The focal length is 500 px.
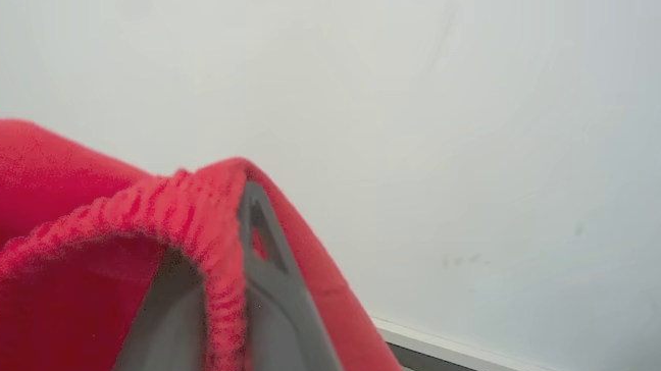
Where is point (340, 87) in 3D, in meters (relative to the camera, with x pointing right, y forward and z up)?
(0.009, 0.567, 0.111)

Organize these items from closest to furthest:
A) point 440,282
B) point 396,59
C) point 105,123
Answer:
point 396,59, point 440,282, point 105,123

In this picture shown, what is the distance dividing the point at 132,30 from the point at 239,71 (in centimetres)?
18.0

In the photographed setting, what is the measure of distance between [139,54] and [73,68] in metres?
0.127

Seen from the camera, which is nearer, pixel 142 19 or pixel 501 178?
pixel 501 178

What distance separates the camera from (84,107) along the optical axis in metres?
0.754

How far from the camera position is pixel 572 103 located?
0.478 metres

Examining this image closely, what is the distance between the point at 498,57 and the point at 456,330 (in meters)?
0.349

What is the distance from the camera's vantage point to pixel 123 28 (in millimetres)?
658

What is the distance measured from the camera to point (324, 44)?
549 millimetres

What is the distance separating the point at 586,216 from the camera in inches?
20.51

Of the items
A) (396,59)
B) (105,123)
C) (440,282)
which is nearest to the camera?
(396,59)

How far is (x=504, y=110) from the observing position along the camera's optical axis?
50.5 centimetres

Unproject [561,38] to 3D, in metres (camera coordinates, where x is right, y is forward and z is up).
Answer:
(0.193, 0.457, 0.126)

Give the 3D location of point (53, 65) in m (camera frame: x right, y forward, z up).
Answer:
(-0.424, 0.708, 0.186)

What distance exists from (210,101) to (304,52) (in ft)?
0.539

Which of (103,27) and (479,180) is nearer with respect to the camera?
(479,180)

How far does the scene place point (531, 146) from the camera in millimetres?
511

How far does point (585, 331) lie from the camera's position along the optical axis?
0.582 m

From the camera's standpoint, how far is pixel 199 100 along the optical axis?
665 millimetres

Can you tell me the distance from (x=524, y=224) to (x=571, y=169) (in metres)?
0.076

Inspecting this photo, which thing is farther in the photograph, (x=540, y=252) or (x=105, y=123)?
(x=105, y=123)

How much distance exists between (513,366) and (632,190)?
266 mm
